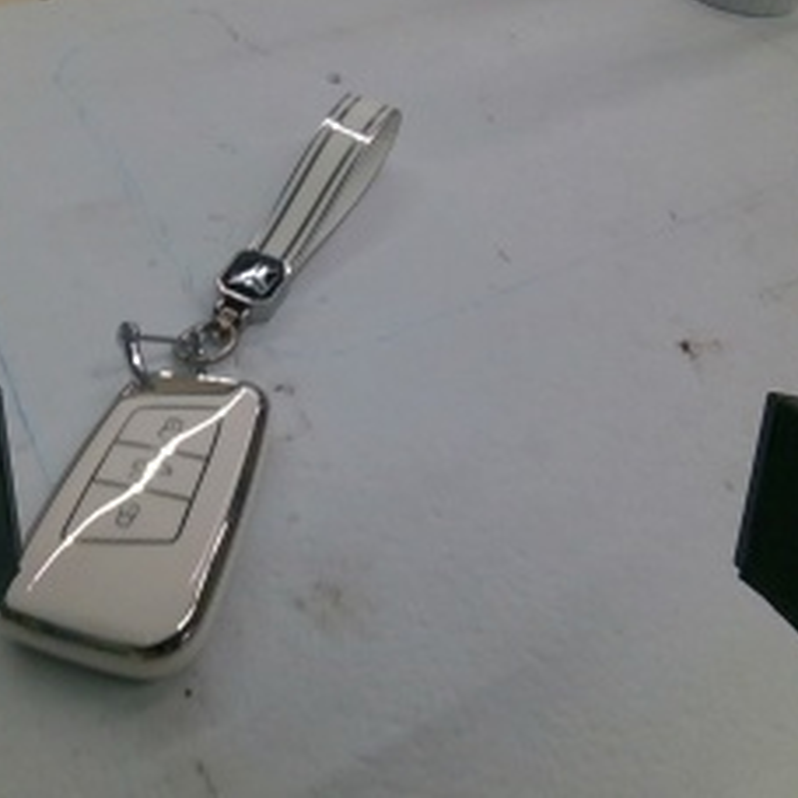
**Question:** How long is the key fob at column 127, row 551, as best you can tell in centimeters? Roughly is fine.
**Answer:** 7

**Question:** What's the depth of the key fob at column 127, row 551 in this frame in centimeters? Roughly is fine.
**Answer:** 15

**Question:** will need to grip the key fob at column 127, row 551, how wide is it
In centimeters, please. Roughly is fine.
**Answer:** 4

